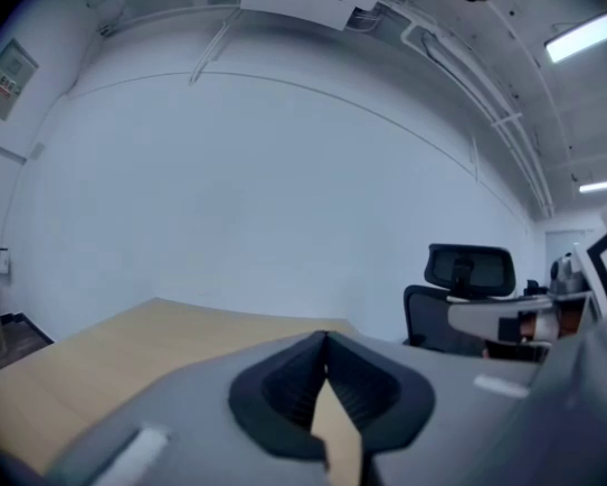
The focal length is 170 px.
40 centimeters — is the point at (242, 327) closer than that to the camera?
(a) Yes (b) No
(b)
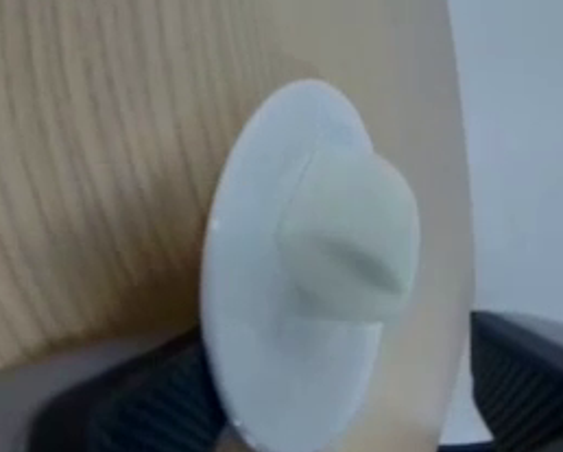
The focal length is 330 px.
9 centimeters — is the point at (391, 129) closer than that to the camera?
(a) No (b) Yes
(a)
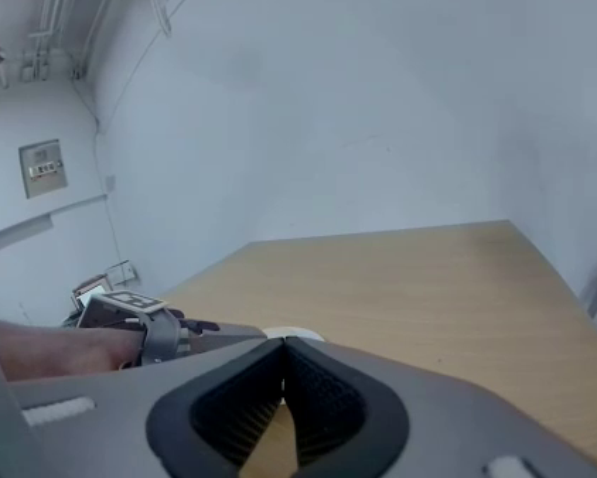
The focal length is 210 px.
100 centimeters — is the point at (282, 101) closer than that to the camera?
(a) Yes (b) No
(a)
